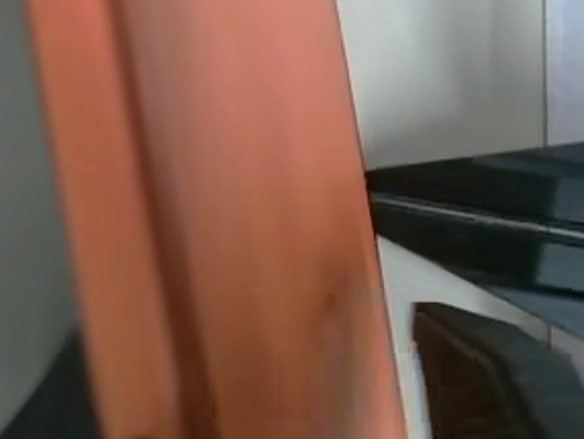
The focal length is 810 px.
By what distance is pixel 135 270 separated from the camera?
2.22 inches

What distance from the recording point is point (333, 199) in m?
0.12

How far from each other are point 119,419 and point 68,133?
0.070 feet

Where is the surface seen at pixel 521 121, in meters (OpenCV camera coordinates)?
(0.053, -0.023, 0.196)

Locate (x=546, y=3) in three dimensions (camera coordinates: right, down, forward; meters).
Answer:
(0.063, -0.054, 0.209)

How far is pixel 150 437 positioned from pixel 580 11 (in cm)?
17.8

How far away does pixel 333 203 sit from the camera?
121 mm

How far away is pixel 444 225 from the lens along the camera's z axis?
128 mm

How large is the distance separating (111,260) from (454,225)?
3.17 inches

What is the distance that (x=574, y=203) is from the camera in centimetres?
12.5

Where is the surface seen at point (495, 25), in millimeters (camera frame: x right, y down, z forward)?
(46, -45, 192)

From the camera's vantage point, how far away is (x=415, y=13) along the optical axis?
0.562 feet

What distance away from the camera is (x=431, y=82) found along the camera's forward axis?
0.565ft

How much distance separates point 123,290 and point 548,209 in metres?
0.09

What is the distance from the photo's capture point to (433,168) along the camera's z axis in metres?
0.13

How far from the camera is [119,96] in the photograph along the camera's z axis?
56mm
